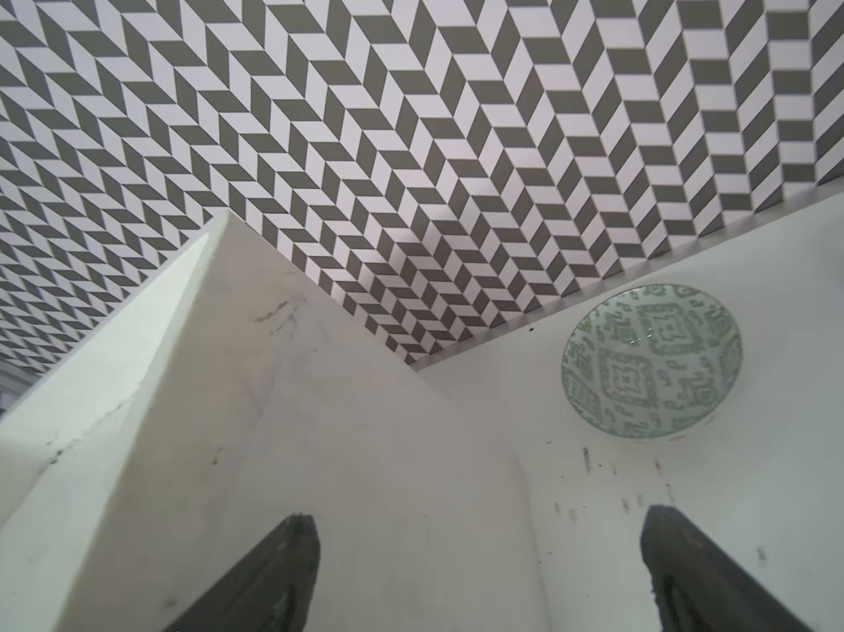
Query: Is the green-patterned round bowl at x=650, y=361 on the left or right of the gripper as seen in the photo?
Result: Right.
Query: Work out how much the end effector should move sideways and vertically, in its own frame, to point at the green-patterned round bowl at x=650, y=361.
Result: Right by 157 mm, down by 86 mm.
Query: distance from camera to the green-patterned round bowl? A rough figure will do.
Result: Around 303 mm.
